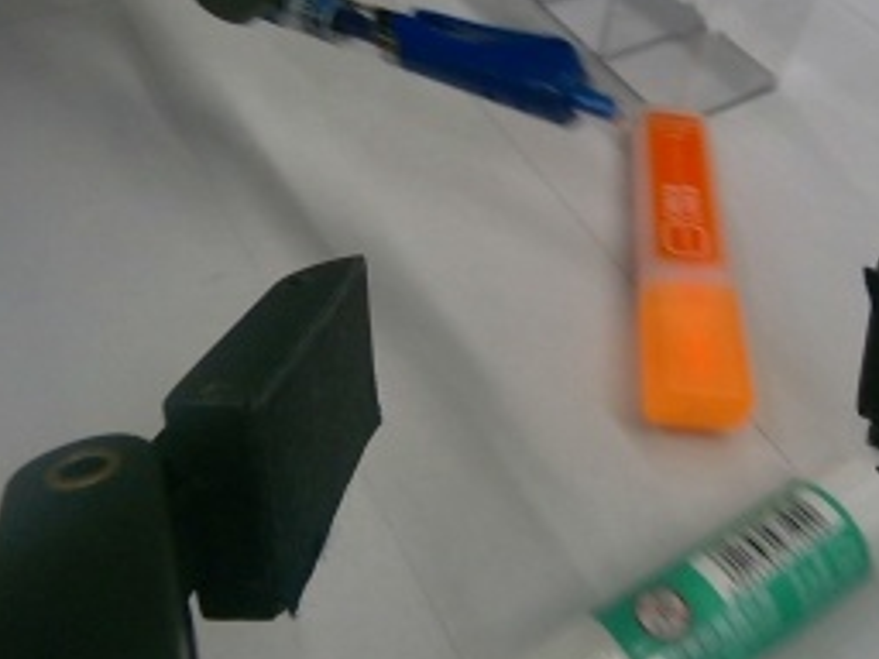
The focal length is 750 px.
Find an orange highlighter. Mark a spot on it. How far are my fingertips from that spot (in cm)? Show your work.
Where the fingertips would meet: pixel (610, 306), depth ≈ 11.2 cm
Orange highlighter: pixel (695, 389), depth ≈ 17.8 cm
Forward = object depth - fingertip depth = 17.8 - 11.2 = 6.6 cm
Right of the fingertips ≈ 2.5 cm
Down from the fingertips ≈ 2.4 cm
Total distance = √(forward² + right² + down²) = √(6.6² + 2.5² + 2.4²) = 7.5 cm
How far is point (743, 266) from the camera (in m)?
0.228
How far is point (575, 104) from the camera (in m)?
0.150
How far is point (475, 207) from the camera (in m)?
0.232
